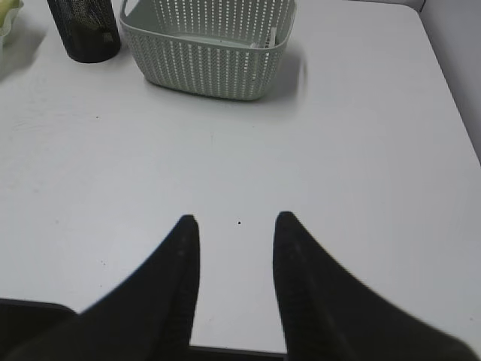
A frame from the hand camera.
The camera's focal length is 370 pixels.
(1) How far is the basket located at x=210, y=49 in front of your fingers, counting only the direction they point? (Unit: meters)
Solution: 0.323 m
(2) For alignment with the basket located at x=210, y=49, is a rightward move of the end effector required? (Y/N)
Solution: N
